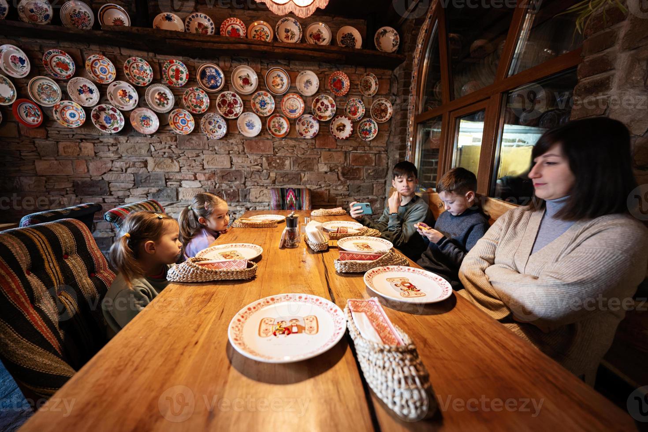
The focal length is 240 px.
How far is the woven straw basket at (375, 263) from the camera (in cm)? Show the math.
Endpoints: (333, 263), (408, 260)
True size ~ 31.7 cm
Apparent size = sqrt((408 - 333)**2 + (263 - 260)**2) = 75 px
Depth = focal length * true size / apparent size = 240 * 31.7 / 75 = 101.4 cm
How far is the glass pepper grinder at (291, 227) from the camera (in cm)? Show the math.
Endpoints: (292, 211), (292, 247)
True size ~ 20.4 cm
Apparent size = 247 - 211 = 36 px
Depth = focal length * true size / apparent size = 240 * 20.4 / 36 = 136.0 cm
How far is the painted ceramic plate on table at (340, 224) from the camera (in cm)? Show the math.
Endpoints: (322, 227), (364, 227)
True size ~ 30.6 cm
Apparent size = 364 - 322 = 42 px
Depth = focal length * true size / apparent size = 240 * 30.6 / 42 = 174.9 cm
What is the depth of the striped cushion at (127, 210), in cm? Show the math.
Endpoints: (107, 221), (160, 204)
True size ~ 36.1 cm
Apparent size = sqrt((160 - 107)**2 + (221 - 204)**2) = 56 px
Depth = focal length * true size / apparent size = 240 * 36.1 / 56 = 154.7 cm
